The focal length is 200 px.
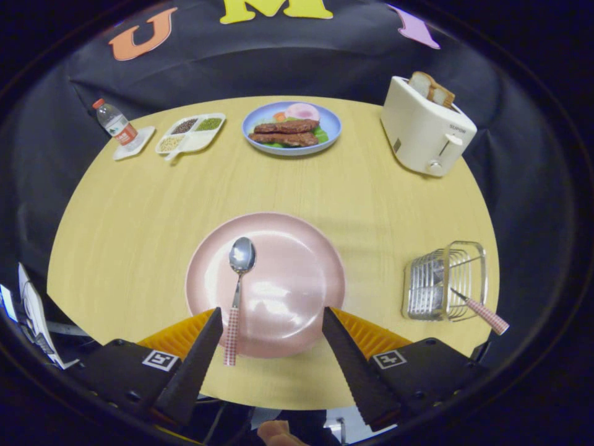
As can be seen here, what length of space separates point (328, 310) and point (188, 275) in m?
0.181

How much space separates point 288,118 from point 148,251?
40.9 cm

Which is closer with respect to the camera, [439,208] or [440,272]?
[440,272]

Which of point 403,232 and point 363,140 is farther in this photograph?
point 363,140

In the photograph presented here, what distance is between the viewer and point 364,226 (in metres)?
0.287

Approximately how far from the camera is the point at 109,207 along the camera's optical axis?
0.299m

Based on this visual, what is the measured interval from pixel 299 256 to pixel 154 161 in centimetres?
40.5

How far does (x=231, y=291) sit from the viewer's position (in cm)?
23.4

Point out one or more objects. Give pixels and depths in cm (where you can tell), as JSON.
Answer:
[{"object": "divided white dish", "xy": [190, 133], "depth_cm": 36.5}, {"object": "spoon", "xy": [237, 290], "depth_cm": 23.2}, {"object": "white toaster", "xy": [424, 130], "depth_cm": 23.8}, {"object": "wire cutlery holder", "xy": [442, 282]}, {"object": "pink plate", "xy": [303, 266], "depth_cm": 25.2}, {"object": "checked handle", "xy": [484, 313]}]

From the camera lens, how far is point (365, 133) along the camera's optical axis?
15.48 inches

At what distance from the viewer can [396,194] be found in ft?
1.044

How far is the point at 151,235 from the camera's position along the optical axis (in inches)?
10.79

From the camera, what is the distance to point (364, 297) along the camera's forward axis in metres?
0.235

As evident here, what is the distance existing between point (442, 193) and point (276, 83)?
23.34 inches

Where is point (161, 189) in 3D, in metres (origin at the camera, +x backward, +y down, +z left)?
(-0.319, -0.078, 0.261)

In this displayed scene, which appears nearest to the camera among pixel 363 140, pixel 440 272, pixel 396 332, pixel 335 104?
pixel 440 272

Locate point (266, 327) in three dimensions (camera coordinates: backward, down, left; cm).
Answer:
(-21.2, 14.7, 3.5)

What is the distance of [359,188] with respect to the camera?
321 millimetres
